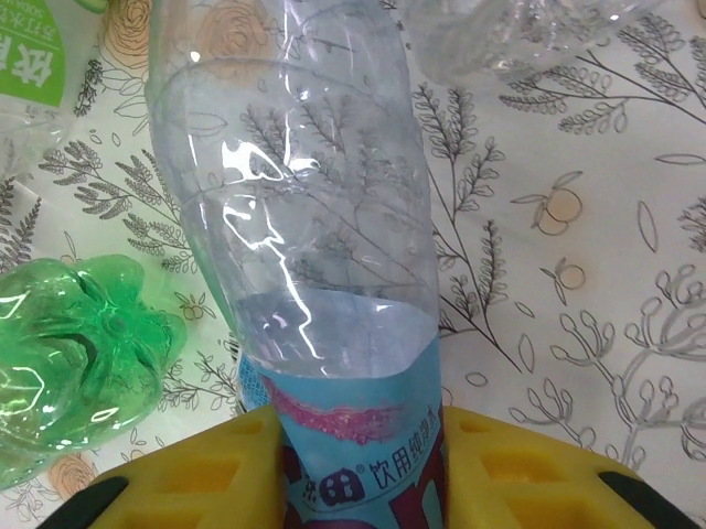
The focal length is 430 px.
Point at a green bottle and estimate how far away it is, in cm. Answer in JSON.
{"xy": [76, 353], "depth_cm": 12.0}
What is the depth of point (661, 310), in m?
0.116
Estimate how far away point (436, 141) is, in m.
0.129
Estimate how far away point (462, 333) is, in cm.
13.3
